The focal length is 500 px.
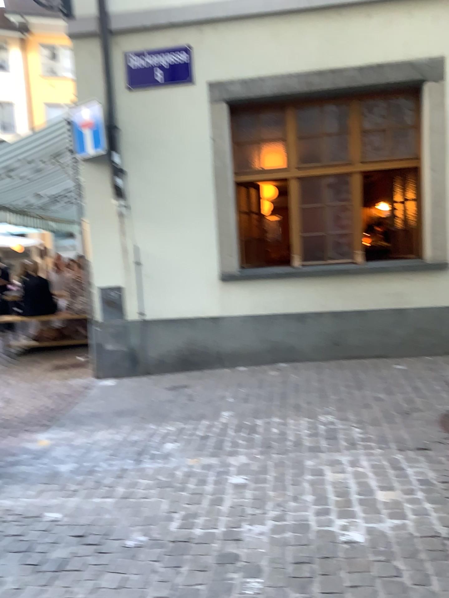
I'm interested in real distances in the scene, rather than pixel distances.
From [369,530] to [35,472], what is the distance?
2265 mm

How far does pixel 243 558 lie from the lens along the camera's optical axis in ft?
7.20

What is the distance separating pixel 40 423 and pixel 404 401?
3155mm

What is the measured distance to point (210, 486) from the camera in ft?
9.58

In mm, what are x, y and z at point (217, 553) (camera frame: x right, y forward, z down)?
(-27, 2246, 1180)

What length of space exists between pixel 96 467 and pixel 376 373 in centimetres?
282

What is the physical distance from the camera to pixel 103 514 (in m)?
2.71

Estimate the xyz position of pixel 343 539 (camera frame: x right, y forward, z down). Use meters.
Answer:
(0.55, 2.26, 1.12)

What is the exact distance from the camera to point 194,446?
3.57 m

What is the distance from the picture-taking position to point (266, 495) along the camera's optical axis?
2.74 metres

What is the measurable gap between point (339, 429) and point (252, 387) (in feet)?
4.53

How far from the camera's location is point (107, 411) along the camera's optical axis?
4.59m

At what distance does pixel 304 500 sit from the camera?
2.64 meters

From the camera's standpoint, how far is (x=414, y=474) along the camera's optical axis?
283 cm

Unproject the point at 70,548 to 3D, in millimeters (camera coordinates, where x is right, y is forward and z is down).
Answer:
(-734, 2383, 1230)

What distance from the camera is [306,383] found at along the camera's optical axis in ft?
15.8
